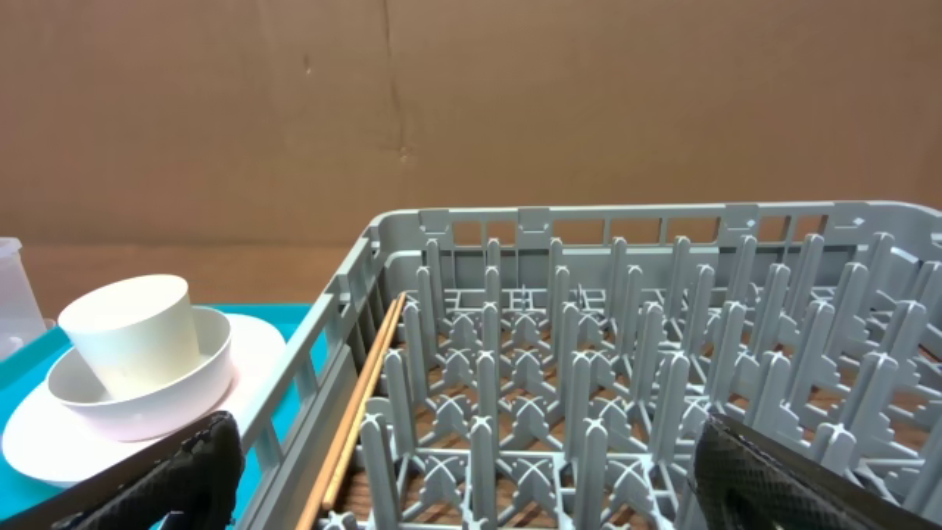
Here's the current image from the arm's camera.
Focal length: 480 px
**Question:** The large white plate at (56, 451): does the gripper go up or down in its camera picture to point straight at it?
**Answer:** down

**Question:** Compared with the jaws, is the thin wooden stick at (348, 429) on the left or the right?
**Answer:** left

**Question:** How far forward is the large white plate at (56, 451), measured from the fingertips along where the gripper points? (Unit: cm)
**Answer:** 16.2cm

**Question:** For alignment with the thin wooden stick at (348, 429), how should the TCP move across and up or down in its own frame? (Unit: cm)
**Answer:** left by 7.8cm, down by 15.5cm

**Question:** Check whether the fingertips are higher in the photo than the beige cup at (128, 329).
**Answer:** no

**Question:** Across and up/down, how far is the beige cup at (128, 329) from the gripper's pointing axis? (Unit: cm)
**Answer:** left by 21.9cm, down by 9.5cm

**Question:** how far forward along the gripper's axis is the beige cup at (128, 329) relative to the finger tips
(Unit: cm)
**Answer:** 18.7cm

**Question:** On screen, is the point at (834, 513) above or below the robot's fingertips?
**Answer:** below

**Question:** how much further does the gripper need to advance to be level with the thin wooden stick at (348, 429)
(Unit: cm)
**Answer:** 16.4cm

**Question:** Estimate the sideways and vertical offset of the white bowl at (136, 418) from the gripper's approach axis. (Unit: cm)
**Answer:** left by 22.0cm, down by 15.2cm

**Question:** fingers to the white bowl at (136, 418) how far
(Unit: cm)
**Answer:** 31.6cm

